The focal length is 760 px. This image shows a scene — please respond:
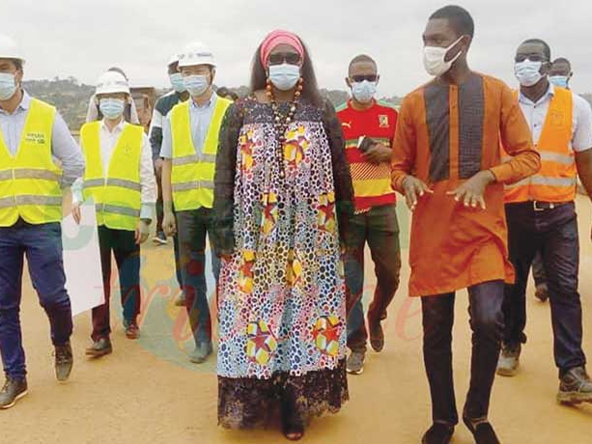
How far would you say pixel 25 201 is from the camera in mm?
4457

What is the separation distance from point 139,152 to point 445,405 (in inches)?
117

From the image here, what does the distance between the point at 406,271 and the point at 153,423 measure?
4956 mm

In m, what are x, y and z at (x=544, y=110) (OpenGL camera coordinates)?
(1.48, 0.67, -4.68)

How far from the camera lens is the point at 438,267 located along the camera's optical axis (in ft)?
12.5

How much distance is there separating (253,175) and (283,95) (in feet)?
1.50

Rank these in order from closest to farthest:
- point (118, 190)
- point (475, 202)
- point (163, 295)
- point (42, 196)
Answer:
point (475, 202) → point (42, 196) → point (118, 190) → point (163, 295)

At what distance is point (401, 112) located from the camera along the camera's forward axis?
12.9ft

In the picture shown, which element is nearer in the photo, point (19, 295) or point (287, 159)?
point (287, 159)

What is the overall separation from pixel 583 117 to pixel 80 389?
350cm

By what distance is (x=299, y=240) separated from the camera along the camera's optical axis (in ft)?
13.1

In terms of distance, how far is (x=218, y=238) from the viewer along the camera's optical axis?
4.05 m

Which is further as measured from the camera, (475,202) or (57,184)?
(57,184)

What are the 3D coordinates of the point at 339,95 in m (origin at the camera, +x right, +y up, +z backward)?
(0.34, 0.99, -5.99)

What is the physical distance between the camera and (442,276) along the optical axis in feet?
12.5

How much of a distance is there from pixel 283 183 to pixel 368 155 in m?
0.76

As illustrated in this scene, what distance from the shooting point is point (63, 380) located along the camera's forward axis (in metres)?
4.87

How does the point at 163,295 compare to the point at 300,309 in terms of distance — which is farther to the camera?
the point at 163,295

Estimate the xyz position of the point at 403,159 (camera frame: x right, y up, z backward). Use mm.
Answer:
(545, 318, -3949)

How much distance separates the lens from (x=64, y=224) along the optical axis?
5.65m

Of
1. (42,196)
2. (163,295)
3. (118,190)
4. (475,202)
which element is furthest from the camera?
(163,295)

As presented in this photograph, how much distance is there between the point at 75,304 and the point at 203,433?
1.91 m

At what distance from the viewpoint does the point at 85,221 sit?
5.58m
